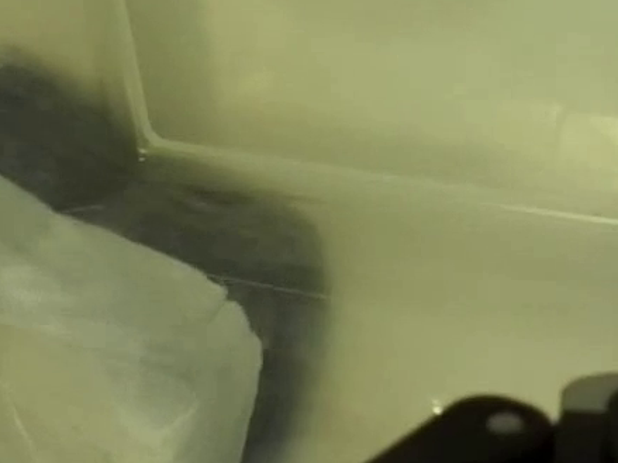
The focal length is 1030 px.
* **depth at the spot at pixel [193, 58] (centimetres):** 29.8
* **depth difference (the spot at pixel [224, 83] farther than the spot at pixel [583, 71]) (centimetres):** 4.5
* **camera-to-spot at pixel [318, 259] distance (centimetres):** 32.4
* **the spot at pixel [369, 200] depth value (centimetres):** 30.5
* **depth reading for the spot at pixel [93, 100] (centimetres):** 31.9
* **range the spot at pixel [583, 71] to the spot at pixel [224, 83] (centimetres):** 10.3
